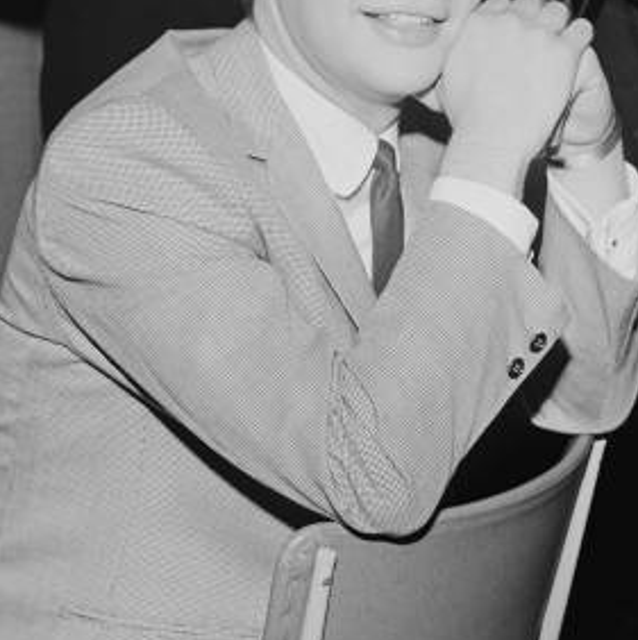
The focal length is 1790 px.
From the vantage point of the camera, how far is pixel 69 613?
5.04ft

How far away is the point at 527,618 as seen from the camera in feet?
5.01

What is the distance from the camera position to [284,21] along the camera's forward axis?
5.75 ft

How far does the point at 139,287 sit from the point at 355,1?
40 centimetres

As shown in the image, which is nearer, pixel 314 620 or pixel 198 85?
pixel 314 620

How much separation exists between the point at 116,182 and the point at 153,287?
0.36 feet

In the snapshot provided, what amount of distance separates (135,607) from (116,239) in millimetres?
307

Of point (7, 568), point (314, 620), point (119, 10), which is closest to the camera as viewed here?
point (314, 620)

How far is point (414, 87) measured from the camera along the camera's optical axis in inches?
66.6

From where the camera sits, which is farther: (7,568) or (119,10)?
(119,10)

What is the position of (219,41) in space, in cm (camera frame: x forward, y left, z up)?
(174, 10, 27)

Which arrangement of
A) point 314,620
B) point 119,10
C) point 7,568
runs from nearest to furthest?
point 314,620 < point 7,568 < point 119,10

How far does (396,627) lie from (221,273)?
0.31 meters

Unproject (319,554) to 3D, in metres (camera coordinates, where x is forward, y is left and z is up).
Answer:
(1.31, 0.00, -0.17)

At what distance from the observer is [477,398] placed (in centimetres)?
144

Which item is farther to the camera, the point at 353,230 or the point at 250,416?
the point at 353,230

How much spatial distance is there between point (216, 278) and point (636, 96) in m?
1.96

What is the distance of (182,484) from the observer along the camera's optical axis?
1.55m

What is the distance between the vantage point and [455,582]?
1406 millimetres

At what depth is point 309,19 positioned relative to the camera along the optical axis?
5.61 ft

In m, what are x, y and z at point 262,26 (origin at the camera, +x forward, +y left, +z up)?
(1.78, 0.06, 0.29)

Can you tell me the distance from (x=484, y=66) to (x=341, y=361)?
0.97 feet

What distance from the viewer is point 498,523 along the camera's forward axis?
1415 millimetres
